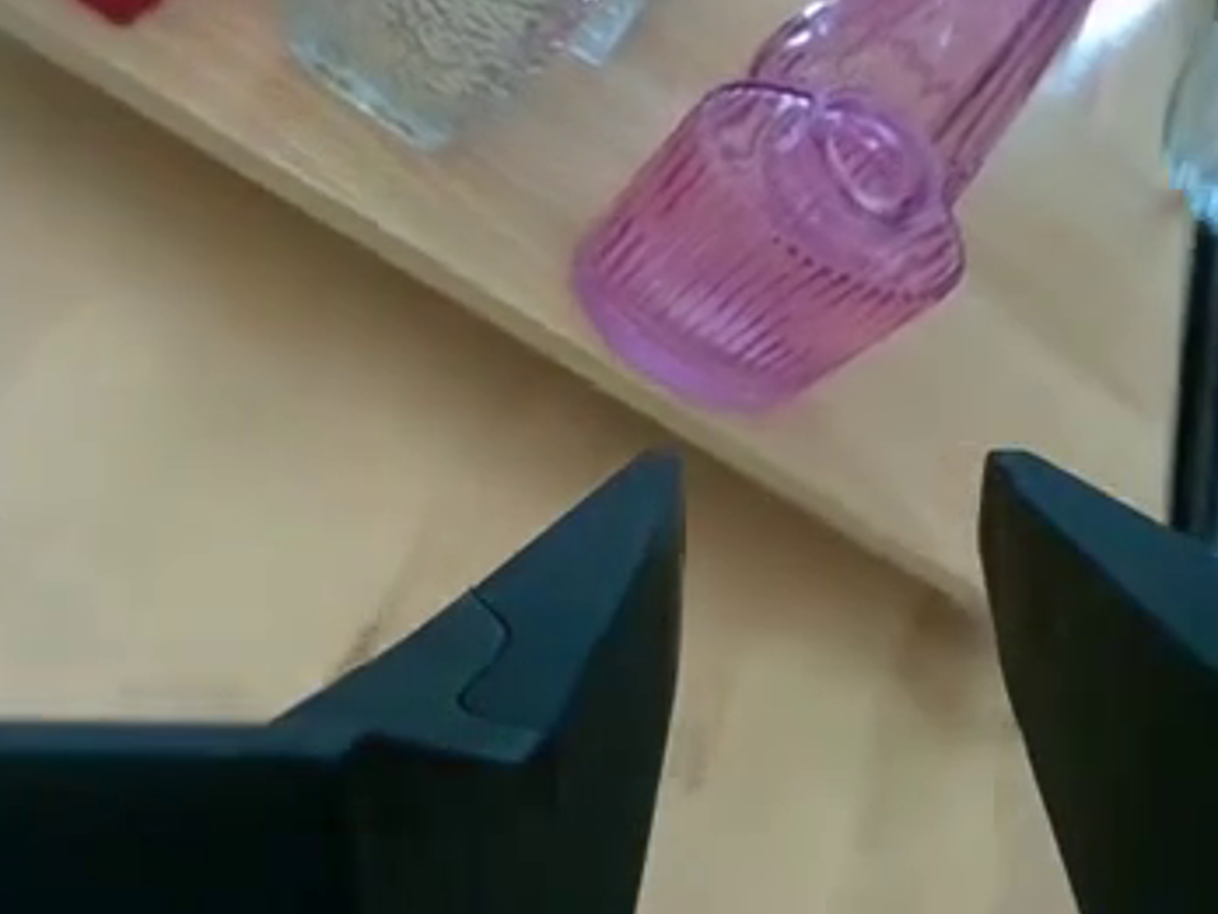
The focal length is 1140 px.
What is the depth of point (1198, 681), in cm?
6.6
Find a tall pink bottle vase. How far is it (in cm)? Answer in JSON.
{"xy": [771, 250], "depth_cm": 23.1}
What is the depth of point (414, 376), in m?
0.295
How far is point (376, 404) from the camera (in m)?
0.286
